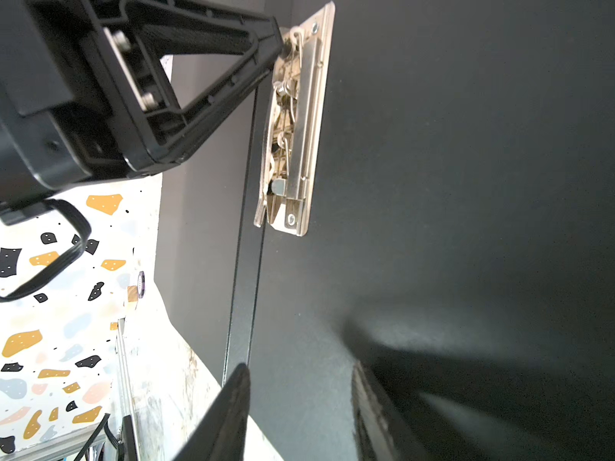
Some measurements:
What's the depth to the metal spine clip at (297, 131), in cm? The depth is 12.2 cm.
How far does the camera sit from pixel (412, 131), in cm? About 8.3 cm from the camera.
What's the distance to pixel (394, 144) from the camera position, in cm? It's roughly 8.7 cm from the lens.
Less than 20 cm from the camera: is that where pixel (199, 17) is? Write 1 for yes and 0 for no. 1
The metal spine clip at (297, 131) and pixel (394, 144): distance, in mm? That's roughly 51 mm.
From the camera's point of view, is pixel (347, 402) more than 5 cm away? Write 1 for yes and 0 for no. 1
